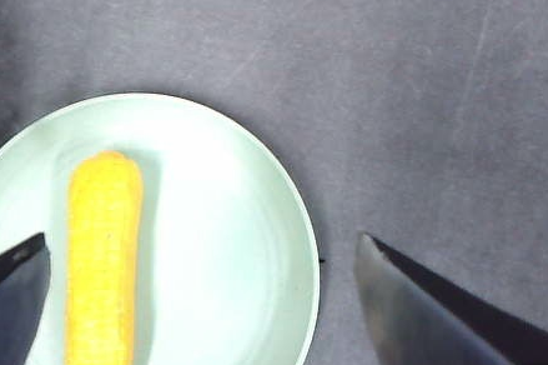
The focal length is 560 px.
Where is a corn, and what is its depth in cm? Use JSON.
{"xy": [102, 283], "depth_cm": 28.1}
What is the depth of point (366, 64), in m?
0.362
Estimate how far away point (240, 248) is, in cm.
32.1
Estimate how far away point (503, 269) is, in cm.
32.2
